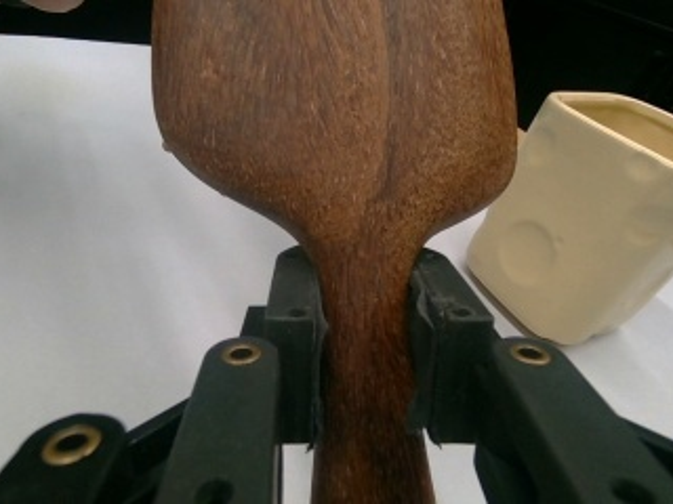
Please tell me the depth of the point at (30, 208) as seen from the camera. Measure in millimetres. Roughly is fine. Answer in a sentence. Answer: The camera is 231 mm from the point at (30, 208).
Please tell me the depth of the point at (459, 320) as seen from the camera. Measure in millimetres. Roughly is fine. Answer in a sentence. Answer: The camera is 75 mm from the point at (459, 320).
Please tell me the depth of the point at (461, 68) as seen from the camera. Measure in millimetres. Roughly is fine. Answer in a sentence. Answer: The camera is 96 mm from the point at (461, 68).
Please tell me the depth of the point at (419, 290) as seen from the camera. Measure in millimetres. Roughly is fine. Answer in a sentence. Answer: The camera is 87 mm from the point at (419, 290).
